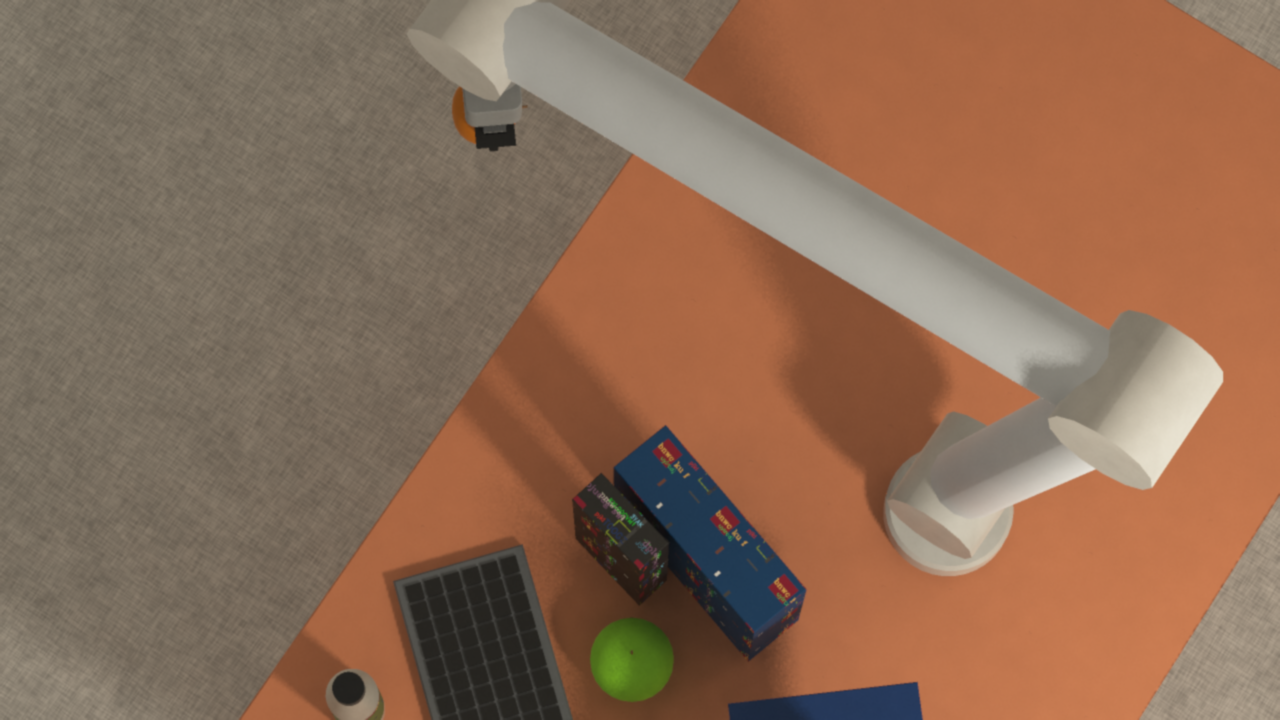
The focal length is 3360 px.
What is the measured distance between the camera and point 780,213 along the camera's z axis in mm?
2650

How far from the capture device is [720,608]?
3.151m

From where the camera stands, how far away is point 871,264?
2622 mm

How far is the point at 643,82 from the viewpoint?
269.7cm

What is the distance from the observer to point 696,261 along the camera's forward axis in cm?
333.7

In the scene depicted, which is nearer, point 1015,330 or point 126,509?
point 1015,330

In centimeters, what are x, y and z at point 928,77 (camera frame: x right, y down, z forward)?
(29.0, -28.4, 338.5)

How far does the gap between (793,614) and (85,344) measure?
44.91 inches

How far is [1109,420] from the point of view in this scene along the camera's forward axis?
2.531 metres

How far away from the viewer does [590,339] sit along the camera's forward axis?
3.317 metres

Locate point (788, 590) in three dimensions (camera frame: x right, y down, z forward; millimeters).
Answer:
(136, 212, 3088)

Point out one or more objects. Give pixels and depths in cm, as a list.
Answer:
- bottle (354,696): 309.3 cm

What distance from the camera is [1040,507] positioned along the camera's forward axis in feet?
10.745

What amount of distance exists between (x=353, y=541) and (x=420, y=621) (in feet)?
2.210

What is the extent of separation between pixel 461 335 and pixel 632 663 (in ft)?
2.874

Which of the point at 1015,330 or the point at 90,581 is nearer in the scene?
the point at 1015,330

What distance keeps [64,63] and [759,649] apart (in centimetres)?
131.4

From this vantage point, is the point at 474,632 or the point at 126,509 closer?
the point at 474,632
